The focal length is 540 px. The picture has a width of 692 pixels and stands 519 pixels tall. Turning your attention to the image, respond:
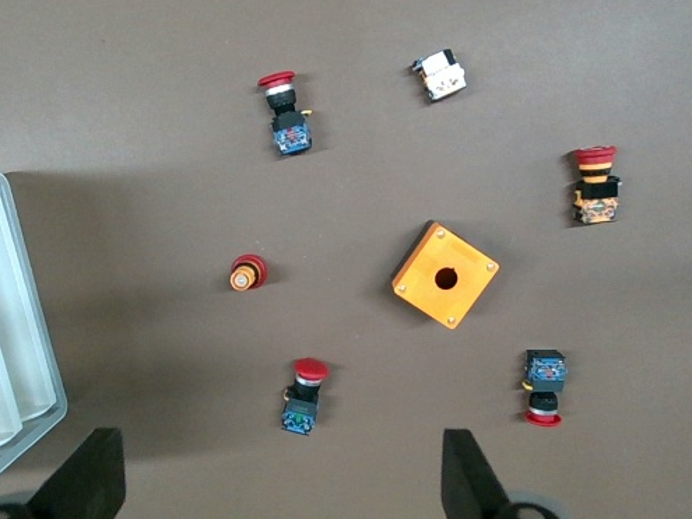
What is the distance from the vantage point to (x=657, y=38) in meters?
0.539

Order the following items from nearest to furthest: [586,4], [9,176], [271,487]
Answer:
[586,4]
[9,176]
[271,487]

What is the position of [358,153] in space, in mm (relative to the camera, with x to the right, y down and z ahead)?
(13, -110, 564)

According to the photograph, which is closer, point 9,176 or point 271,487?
point 9,176

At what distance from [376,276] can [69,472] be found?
0.479 metres

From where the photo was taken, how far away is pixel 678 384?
0.605 m

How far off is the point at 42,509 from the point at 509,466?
60.4 centimetres

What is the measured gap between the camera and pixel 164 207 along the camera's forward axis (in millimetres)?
579

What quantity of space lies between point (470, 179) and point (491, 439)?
0.296m

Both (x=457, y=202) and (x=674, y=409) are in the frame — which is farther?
(x=674, y=409)

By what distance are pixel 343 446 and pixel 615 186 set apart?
40.4 cm

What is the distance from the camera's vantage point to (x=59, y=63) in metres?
0.553

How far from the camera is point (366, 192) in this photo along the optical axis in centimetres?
57.2

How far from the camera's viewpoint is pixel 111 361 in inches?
24.13

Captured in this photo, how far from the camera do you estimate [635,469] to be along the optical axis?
0.625 metres

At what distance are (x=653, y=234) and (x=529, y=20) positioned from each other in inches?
10.05

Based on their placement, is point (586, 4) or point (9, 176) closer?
point (586, 4)

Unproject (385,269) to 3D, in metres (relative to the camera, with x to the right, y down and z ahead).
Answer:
(0.042, 0.011, 0.587)

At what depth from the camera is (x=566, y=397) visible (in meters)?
0.611

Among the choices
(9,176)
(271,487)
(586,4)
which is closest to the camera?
(586,4)

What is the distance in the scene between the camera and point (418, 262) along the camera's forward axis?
52.1 centimetres

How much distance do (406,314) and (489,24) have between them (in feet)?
1.007

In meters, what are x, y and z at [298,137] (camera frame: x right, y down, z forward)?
(-0.047, -0.120, 0.535)
